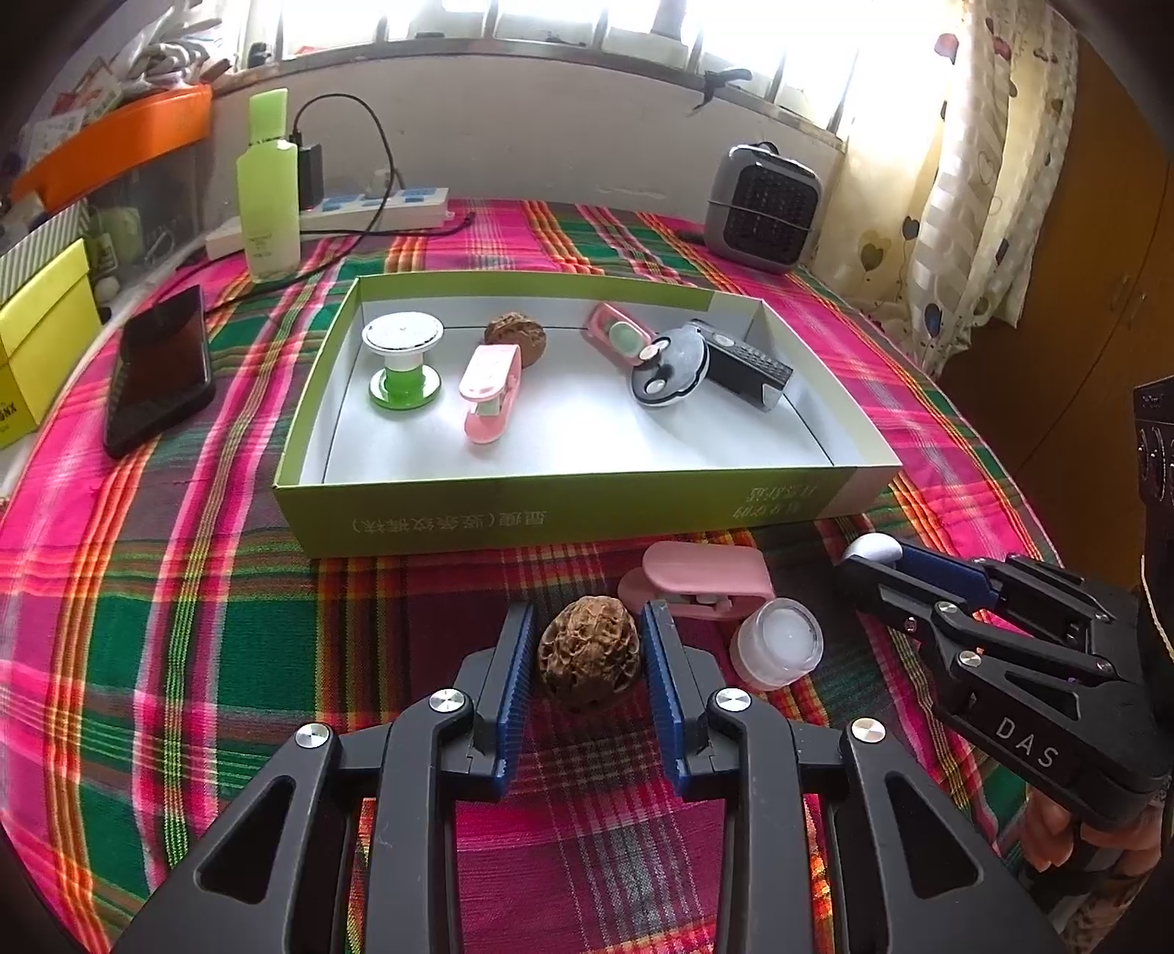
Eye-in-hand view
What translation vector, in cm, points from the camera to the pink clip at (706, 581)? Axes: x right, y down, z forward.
(3.5, 2.4, 12.9)
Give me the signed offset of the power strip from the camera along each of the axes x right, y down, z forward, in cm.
(-16.0, -26.3, 32.3)
